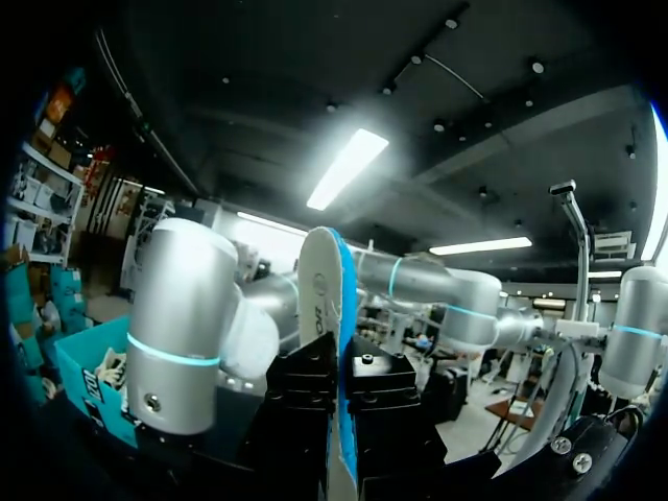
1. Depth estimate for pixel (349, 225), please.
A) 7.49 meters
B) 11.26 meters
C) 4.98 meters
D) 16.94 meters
C) 4.98 meters
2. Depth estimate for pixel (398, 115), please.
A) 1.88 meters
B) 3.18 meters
A) 1.88 meters
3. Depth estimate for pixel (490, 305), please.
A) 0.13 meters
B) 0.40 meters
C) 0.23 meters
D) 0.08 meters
B) 0.40 meters
